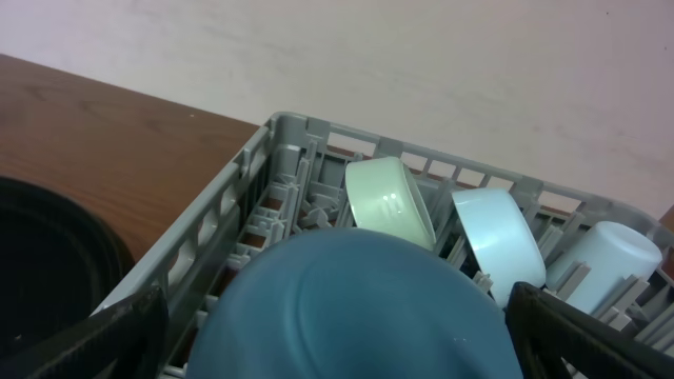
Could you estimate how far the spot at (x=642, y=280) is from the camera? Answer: 31.0 cm
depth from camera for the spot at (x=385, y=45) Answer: 54.2 cm
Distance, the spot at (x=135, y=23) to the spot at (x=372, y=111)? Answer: 42.1 cm
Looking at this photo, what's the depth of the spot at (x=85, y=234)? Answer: 30.2 cm
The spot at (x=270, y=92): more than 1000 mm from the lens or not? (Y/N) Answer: N
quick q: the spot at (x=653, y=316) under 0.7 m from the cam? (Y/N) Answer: Y
